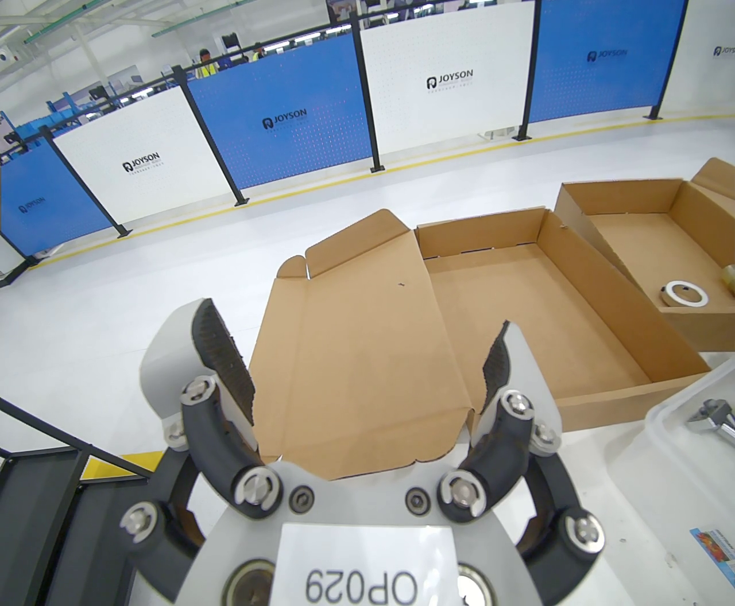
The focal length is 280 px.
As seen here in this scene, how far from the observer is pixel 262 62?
2.118 metres

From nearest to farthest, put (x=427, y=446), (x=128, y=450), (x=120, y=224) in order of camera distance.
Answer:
(x=427, y=446) → (x=128, y=450) → (x=120, y=224)

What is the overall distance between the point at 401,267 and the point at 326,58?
2652mm

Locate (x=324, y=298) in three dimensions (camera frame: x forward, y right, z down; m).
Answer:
(0.440, -0.050, -0.016)

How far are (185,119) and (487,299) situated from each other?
306.2 cm

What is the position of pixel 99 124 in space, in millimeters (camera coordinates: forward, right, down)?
(2209, -2261, -1624)

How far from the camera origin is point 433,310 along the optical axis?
319 millimetres

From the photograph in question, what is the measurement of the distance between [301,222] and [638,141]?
2939 mm

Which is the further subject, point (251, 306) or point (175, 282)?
point (175, 282)

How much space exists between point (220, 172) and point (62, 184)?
153.2 centimetres

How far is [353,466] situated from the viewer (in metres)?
0.232

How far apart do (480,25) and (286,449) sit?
306.6cm

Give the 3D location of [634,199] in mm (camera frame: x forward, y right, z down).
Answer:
(457, 502, -197)

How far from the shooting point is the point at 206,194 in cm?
281.8

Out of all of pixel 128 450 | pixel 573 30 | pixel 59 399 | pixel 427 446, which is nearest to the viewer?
pixel 427 446

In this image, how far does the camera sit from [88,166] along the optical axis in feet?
7.926

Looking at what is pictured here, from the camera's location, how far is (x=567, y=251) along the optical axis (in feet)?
1.263

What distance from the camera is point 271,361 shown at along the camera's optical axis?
0.378 metres

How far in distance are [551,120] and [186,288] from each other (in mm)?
3565

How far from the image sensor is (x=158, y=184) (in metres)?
2.662

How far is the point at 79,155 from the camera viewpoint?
7.658ft

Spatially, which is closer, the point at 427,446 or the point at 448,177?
the point at 427,446
